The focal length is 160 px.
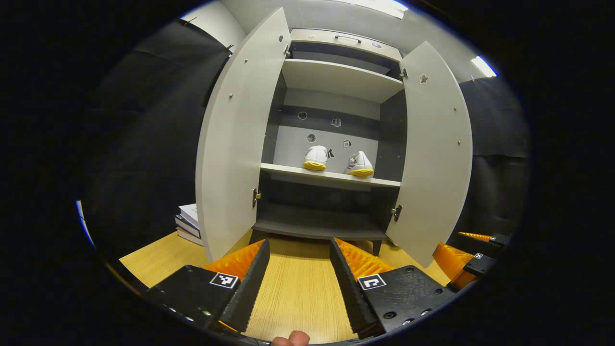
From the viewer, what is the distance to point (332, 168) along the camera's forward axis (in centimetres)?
69.7

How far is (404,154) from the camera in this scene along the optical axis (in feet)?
1.421

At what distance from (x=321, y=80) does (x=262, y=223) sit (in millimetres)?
651

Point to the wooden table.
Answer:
(298, 293)

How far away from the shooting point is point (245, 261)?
3.75 inches

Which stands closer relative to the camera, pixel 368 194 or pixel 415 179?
pixel 415 179

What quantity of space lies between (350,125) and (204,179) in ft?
2.147

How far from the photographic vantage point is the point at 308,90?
0.638 meters

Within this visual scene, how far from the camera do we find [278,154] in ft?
2.268

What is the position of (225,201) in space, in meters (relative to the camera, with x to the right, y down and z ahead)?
(-0.147, 0.054, 0.249)

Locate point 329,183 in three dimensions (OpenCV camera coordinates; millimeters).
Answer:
(106, 45, 676)

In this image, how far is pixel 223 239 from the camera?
0.240 m

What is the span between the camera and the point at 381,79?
40.9cm

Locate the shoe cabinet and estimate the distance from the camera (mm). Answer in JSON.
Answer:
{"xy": [331, 178], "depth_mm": 452}

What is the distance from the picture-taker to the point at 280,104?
1.902 feet

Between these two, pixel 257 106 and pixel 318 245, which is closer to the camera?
pixel 257 106

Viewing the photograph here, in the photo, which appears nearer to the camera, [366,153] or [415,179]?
[415,179]

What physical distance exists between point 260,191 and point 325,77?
0.546 m

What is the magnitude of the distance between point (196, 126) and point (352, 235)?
39.42 inches
